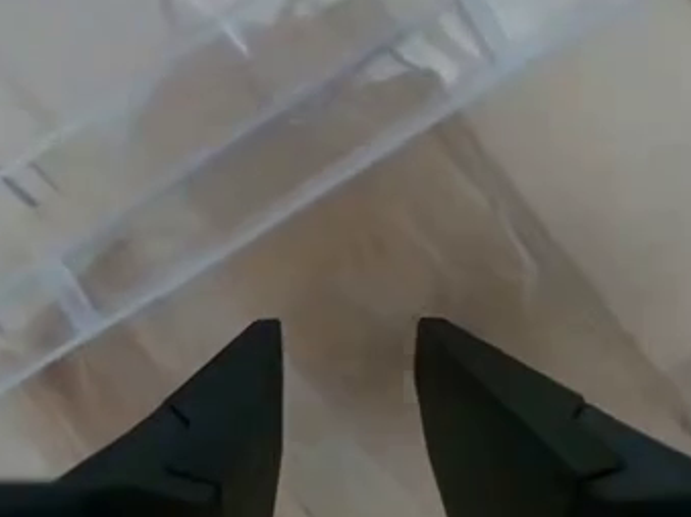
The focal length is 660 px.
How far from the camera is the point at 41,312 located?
115 mm

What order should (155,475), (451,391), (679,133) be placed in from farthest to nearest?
(679,133)
(451,391)
(155,475)

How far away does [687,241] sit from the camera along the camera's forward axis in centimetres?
11.4

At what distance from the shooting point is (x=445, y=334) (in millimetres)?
98

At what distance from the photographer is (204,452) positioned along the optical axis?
0.206 feet

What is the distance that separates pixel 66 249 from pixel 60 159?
16 millimetres

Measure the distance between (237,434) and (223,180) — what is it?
0.184ft

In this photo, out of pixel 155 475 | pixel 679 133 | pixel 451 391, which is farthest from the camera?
pixel 679 133

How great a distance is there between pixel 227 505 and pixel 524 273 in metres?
0.072

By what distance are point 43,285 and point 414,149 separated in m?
0.070

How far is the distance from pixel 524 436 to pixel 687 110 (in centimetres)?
6.9

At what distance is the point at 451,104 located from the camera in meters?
0.110

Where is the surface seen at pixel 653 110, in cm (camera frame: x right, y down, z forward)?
(4.9, -2.4, 11.1)

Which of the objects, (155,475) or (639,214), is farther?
(639,214)

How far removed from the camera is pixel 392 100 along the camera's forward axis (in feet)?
0.361

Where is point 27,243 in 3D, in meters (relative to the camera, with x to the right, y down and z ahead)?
(-0.057, -0.003, 0.113)

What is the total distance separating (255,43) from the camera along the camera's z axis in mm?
108

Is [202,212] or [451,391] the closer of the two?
[451,391]

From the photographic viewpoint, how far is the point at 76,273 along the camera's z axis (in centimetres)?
11.4

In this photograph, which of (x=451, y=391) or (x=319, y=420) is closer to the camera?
(x=451, y=391)

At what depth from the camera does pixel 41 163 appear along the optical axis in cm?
11.1

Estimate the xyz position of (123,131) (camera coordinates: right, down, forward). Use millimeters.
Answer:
(-38, -22, 110)
